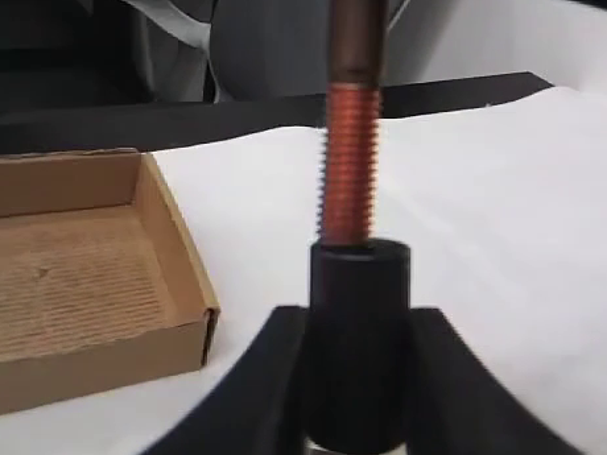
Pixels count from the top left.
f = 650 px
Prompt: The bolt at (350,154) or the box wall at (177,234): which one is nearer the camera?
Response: The bolt.

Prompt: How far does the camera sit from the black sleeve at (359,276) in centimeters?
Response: 10.5 cm.

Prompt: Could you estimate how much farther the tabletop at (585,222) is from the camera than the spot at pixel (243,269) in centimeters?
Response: 11.2 cm.

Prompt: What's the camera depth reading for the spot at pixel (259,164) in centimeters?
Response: 51.6 cm.

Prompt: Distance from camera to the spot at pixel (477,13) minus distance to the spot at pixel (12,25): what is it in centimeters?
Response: -130.8 cm.

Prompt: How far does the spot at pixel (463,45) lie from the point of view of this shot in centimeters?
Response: 91.1 cm.

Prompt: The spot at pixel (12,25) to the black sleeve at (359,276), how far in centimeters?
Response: 238.8 cm.

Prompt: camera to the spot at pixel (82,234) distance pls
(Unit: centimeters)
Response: 41.5 cm.

